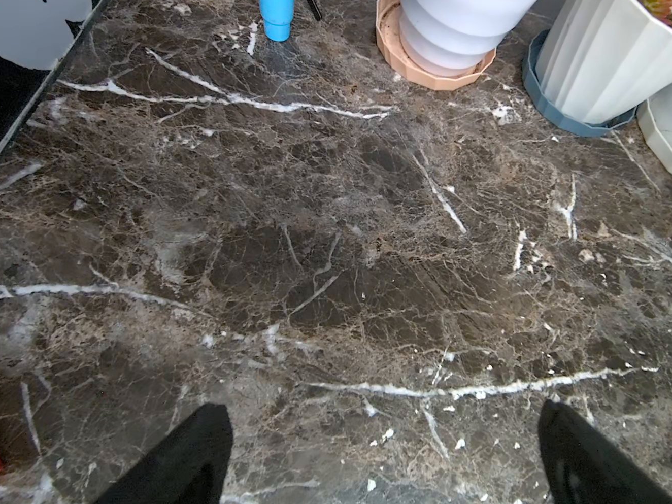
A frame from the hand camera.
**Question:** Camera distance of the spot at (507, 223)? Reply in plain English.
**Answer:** 30.0 centimeters.

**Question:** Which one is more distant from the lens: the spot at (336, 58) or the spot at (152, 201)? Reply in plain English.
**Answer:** Looks like the spot at (336, 58).

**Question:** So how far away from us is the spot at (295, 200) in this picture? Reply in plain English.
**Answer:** Close to 29.4 centimeters.

